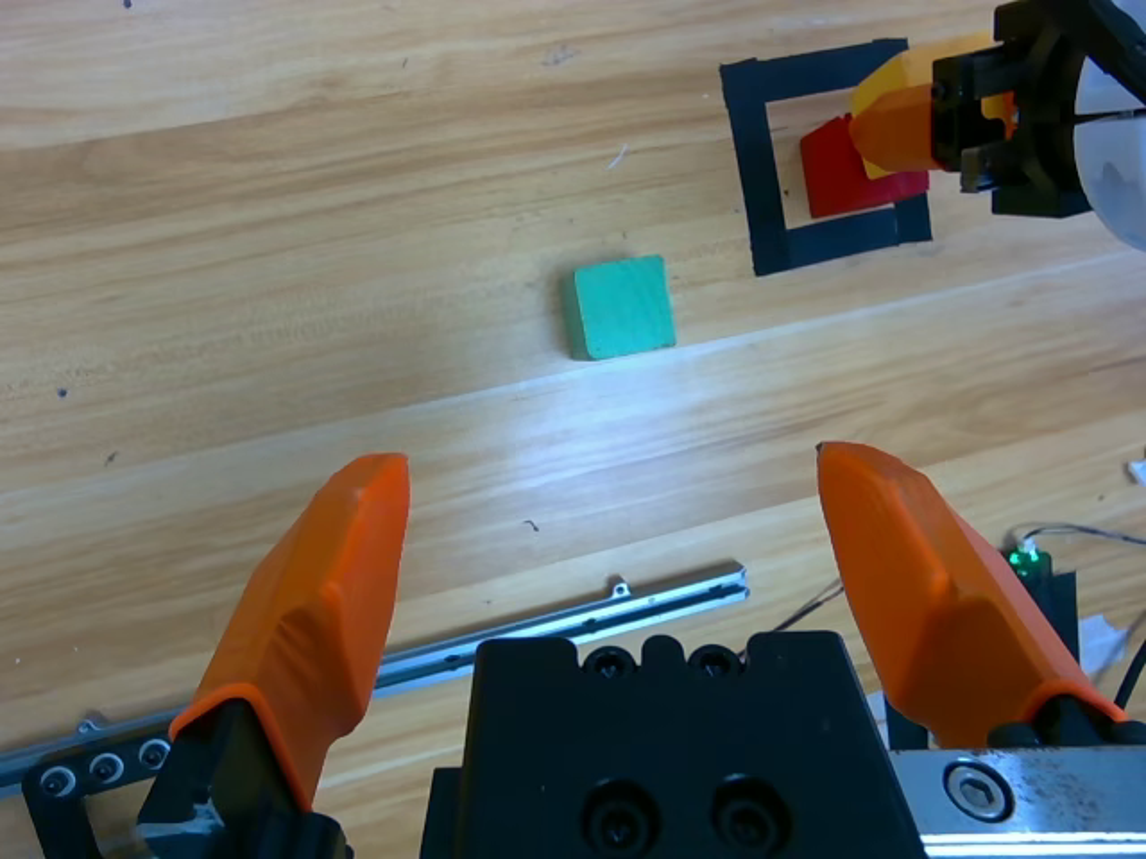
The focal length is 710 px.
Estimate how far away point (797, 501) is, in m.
0.37
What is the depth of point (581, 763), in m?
0.07
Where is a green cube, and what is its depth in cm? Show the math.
Location: (618, 312)
Edges: (610, 264), (625, 352)
Apparent size = sqrt((625 - 610)^2 + (352 - 264)^2) = 89 px
Actual size ≈ 3.8 cm
Distance = focal length * actual size / apparent size = 710 * 3.8 / 89 = 30.3 cm
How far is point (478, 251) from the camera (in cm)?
32.9
